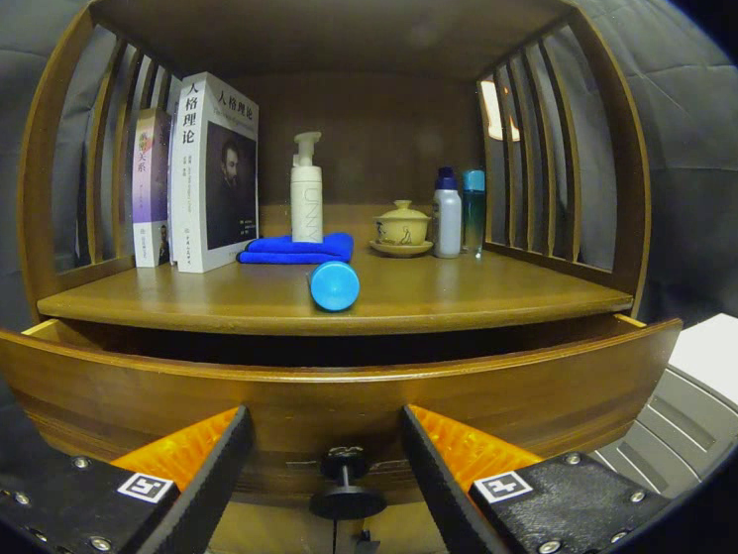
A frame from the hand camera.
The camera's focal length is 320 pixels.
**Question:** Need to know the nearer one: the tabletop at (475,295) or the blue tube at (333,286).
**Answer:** The blue tube

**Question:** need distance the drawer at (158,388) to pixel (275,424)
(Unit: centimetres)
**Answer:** 6.4 centimetres

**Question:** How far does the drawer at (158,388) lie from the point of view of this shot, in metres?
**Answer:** 0.128 metres

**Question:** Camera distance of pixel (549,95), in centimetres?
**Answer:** 32.2 centimetres

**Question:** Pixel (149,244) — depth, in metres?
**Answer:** 0.344 metres

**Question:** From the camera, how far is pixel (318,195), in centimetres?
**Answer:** 43.3 centimetres

